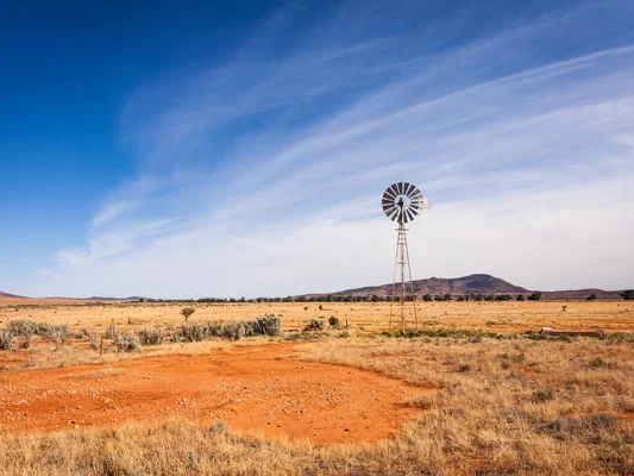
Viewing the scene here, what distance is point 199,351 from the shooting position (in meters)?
23.4

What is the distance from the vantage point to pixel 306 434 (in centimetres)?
966

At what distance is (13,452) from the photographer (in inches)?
300

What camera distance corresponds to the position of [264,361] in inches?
815

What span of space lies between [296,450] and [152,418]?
458cm

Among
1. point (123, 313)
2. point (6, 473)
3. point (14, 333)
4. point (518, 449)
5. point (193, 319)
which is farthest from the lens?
point (123, 313)

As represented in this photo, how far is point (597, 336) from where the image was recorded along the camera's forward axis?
28639 millimetres

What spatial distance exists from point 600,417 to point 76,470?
10605 millimetres

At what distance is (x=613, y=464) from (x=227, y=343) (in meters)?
23.2

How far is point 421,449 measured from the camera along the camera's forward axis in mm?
7747

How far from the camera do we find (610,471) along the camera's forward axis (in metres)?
6.66

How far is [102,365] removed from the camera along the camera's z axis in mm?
19691

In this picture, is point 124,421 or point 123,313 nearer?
point 124,421

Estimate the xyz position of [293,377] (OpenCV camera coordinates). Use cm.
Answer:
(-95, 556, 1641)

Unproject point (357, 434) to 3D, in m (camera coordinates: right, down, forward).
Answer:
(0.93, 4.55, 9.59)

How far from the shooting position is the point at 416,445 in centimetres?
804

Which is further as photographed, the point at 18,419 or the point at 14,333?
the point at 14,333

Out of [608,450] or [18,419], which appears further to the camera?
[18,419]

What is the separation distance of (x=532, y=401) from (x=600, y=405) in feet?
5.10

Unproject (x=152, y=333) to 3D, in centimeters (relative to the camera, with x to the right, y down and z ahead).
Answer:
(-1149, 673, 2876)

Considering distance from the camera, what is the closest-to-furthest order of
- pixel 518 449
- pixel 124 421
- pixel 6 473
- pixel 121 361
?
pixel 6 473
pixel 518 449
pixel 124 421
pixel 121 361

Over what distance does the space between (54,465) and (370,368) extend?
1320 centimetres

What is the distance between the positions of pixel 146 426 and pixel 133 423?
20.5 inches
